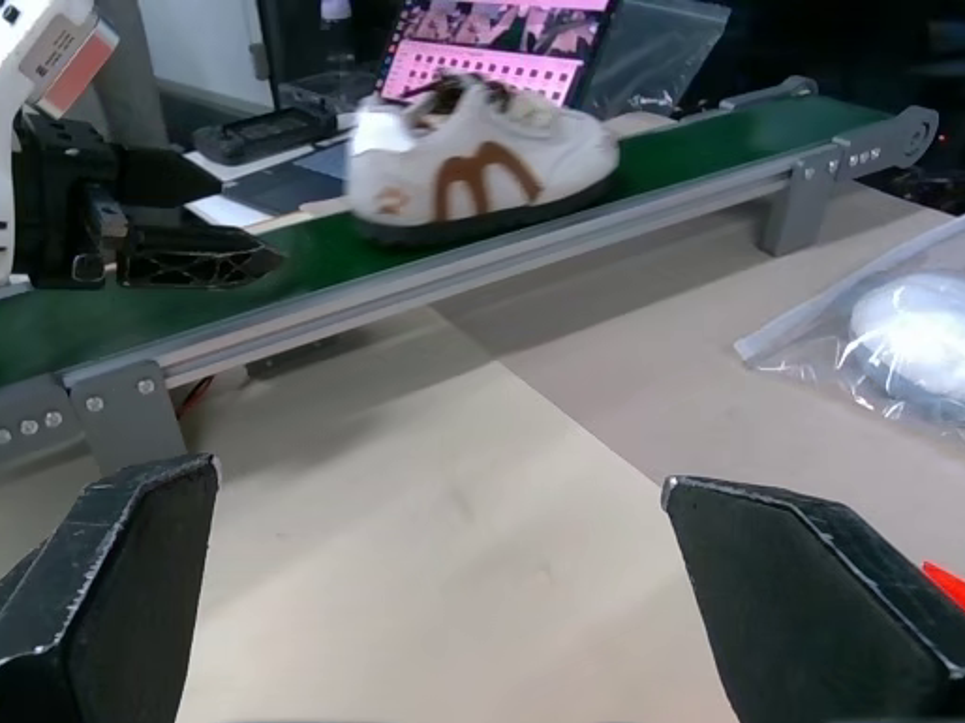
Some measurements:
### how wide the shoe seen at (477, 160) is (centimetres)? Number only.
7.7

### What does the shoe seen at (477, 160) measure lengthwise (centimetres)? Number only.
14.0

### How far away from the viewer does the shoe seen at (477, 160) sit (centimetres)? Number only.
36.6

### How far away does the dark sole seen at (494, 224) sit from the point where this was shot (centimetres)? Number only.
39.0

